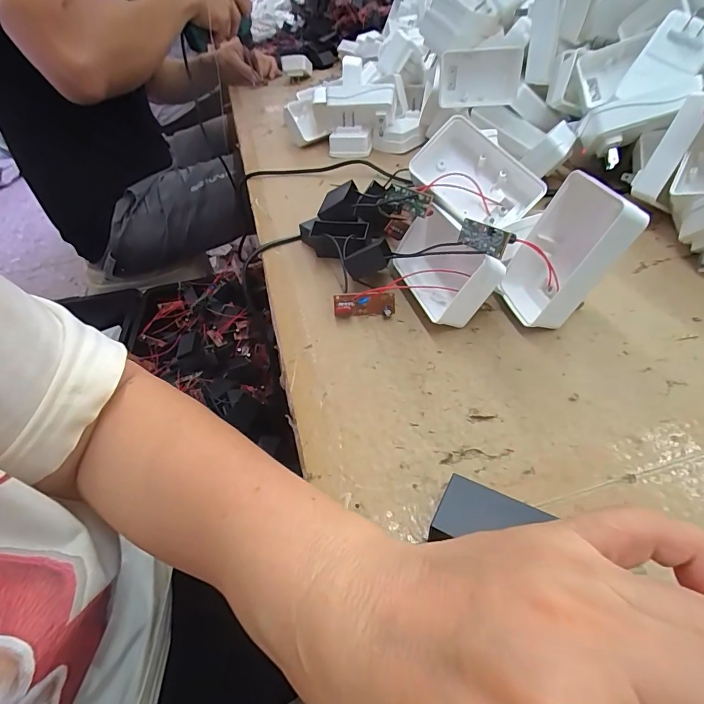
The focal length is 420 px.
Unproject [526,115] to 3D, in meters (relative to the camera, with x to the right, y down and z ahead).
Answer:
(0.212, -0.287, 0.501)

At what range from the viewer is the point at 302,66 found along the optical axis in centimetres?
89.6

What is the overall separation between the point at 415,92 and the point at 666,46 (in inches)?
12.59

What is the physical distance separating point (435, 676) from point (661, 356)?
0.814 feet

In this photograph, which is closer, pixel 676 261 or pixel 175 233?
pixel 676 261

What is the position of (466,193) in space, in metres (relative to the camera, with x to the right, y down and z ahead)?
(0.088, -0.121, 0.317)

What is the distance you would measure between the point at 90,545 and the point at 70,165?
0.924 metres

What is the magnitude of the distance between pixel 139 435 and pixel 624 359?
11.02 inches

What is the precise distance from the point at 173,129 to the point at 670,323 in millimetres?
1267

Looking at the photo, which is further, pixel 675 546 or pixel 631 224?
pixel 631 224

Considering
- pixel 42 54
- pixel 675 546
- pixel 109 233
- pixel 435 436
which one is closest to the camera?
pixel 675 546

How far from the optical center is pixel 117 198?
0.887m

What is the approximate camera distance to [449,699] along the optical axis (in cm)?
8.7

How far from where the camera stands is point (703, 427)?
0.219 metres

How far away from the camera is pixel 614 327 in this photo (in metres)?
0.279

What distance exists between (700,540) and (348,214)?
12.13 inches

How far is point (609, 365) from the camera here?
0.842 ft

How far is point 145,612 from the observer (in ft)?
0.915

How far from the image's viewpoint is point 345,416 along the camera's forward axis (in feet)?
0.792

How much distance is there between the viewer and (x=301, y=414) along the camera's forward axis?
0.809 ft

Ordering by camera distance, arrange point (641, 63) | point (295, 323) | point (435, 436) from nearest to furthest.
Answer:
point (435, 436)
point (295, 323)
point (641, 63)

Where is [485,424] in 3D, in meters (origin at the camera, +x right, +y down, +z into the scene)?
(0.074, 0.040, 0.232)

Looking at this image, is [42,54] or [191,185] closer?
[42,54]
